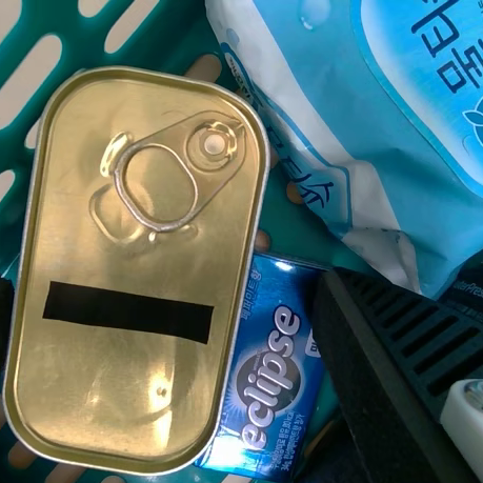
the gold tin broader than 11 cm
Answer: no
